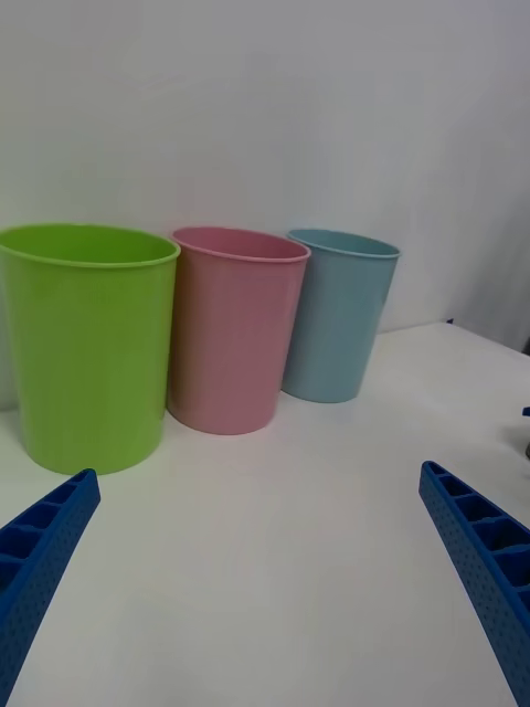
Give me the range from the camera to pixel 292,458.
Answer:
0.514 metres
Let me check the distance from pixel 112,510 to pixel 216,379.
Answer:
0.180 metres
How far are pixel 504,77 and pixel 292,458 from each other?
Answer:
0.837 metres
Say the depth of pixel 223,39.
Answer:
0.498 metres
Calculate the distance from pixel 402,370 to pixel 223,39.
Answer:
0.577 metres
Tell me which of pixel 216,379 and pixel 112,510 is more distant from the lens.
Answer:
Pixel 216,379
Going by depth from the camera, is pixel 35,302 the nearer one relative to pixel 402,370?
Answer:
Yes
